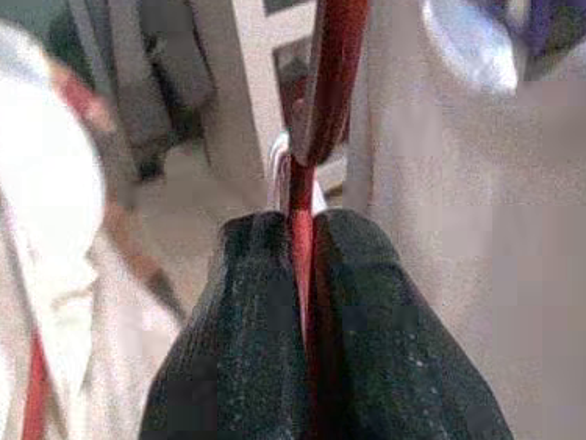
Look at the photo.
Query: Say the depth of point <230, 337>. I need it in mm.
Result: Estimated at 66 mm.
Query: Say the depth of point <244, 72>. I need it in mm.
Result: Estimated at 1070 mm.
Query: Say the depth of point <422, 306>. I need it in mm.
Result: Estimated at 74 mm.
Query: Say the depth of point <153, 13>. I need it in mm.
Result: Estimated at 1164 mm.
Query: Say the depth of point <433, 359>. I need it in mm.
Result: Estimated at 67 mm.
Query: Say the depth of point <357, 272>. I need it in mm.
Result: Estimated at 76 mm.
